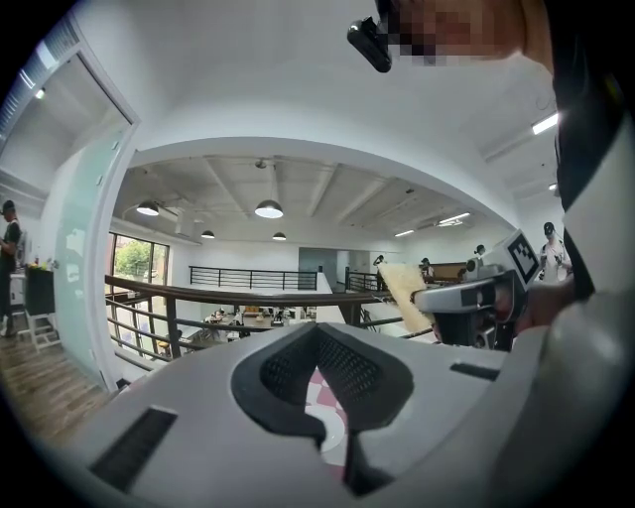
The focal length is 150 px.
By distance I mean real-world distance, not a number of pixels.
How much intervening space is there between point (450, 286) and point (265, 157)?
3016 mm

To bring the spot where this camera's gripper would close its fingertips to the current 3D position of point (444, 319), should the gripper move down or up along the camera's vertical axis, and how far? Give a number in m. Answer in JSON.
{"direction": "down", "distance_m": 0.035}

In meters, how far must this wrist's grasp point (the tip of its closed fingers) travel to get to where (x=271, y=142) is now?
1.28

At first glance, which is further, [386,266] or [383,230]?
[383,230]

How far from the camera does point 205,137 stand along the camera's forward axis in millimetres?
838

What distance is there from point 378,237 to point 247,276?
5912mm

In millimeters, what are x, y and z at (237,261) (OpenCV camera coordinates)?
(-3158, 448, 5712)

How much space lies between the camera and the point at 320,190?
13.755 feet

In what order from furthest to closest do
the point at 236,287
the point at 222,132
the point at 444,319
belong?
the point at 236,287, the point at 222,132, the point at 444,319

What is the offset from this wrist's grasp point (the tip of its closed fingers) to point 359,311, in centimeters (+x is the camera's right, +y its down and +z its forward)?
(32.1, 39.1, 91.4)

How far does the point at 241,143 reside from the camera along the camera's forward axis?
37.40 inches

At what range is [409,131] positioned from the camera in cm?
127.3

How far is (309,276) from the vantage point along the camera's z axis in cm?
635.1

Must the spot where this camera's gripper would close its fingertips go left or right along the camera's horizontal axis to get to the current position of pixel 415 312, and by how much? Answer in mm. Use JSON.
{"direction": "right", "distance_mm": 108}

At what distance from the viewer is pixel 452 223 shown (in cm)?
410.2

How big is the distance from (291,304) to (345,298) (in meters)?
0.38

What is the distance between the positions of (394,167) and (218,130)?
154.4 centimetres

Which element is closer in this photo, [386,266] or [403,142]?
[386,266]

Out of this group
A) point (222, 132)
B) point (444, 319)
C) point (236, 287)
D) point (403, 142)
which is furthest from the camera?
point (236, 287)

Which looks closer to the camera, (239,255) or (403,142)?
(403,142)

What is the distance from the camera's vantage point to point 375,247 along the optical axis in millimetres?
6413

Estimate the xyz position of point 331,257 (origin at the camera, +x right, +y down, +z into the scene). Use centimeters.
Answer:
(75.4, 30.5, 651.8)

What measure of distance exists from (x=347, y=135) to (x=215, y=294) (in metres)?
1.57

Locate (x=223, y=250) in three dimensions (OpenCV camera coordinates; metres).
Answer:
(-3.711, 0.000, 5.546)

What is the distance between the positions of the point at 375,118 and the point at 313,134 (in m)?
0.83

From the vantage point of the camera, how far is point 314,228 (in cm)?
619.3

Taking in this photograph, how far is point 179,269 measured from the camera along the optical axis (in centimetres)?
436.5
